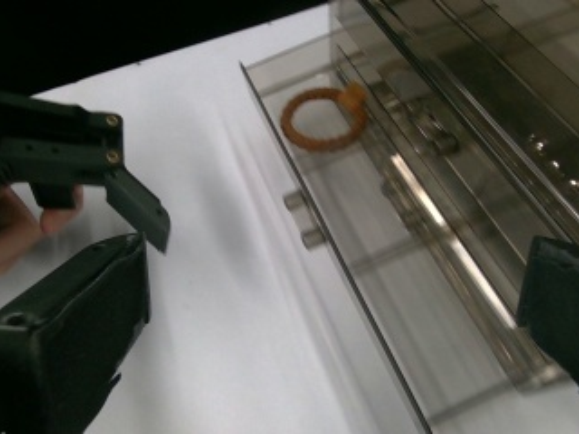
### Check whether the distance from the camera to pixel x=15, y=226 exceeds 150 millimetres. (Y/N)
Y

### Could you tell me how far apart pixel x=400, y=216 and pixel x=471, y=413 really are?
120 millimetres

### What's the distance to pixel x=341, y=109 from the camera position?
307 millimetres

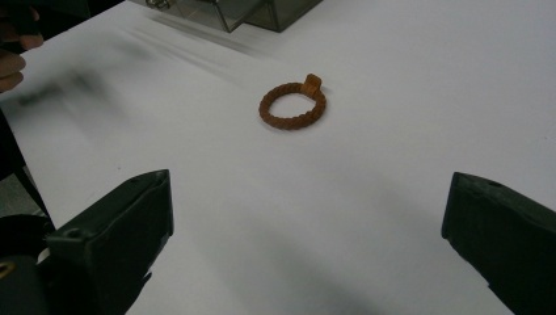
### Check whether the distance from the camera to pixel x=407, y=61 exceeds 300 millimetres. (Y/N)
N

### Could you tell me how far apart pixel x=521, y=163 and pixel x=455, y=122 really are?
44 millimetres

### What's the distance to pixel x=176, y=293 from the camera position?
165 millimetres

